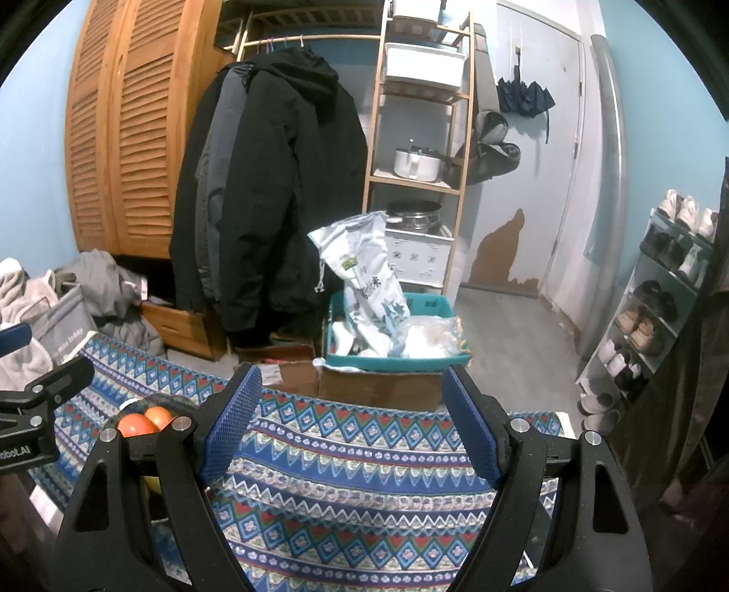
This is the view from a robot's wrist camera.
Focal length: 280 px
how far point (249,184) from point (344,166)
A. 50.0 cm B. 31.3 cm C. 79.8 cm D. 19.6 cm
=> B.
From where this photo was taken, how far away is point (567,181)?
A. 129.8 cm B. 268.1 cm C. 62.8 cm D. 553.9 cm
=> A.
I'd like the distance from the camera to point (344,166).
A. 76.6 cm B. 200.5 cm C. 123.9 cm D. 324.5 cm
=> A.
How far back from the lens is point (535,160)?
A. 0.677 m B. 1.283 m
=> B.
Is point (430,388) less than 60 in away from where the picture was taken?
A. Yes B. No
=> A.
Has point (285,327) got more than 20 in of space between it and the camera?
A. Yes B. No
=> A.
